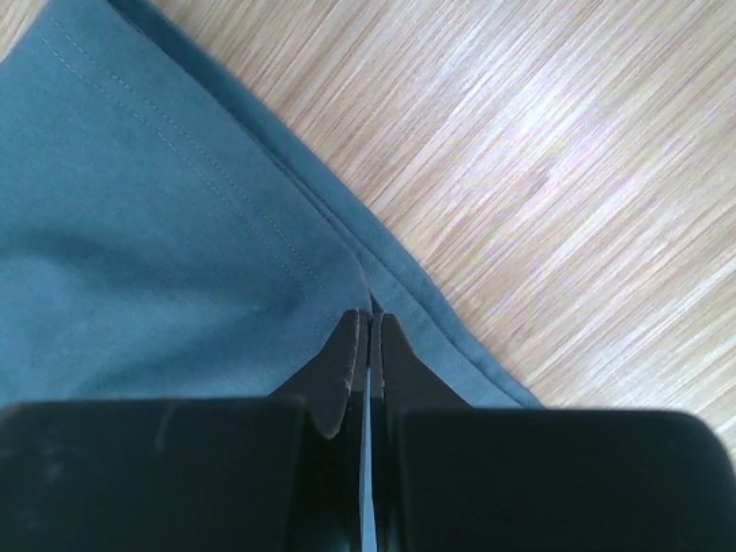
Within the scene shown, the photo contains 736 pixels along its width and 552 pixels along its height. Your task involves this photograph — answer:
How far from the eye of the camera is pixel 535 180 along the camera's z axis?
17.8cm

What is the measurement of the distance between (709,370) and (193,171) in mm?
211

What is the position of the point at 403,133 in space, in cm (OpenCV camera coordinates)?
(1.2, -4.6, 17.2)

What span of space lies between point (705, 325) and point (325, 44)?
0.175 m

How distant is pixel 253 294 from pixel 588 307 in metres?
0.124

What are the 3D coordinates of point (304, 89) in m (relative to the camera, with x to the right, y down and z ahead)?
(-0.020, -0.059, 0.166)

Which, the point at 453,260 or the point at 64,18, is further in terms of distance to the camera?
the point at 453,260

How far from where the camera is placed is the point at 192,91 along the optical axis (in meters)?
0.158

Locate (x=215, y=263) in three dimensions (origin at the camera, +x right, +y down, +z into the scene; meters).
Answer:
(-0.052, -0.004, 0.182)

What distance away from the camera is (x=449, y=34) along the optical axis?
159mm

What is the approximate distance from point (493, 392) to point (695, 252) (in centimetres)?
9.1

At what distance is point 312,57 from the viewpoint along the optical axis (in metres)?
0.162

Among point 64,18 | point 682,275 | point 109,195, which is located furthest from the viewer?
point 682,275

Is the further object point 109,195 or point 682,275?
point 682,275

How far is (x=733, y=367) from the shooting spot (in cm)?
21.2

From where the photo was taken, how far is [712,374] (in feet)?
0.699

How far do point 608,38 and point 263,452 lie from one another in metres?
0.171

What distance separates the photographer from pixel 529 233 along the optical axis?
18.6 centimetres

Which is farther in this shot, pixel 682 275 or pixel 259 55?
pixel 682 275

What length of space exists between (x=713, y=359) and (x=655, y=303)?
0.129 ft

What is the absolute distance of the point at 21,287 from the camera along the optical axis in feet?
0.611

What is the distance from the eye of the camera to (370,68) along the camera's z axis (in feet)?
0.535

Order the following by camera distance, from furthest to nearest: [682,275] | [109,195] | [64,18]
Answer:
[682,275]
[109,195]
[64,18]
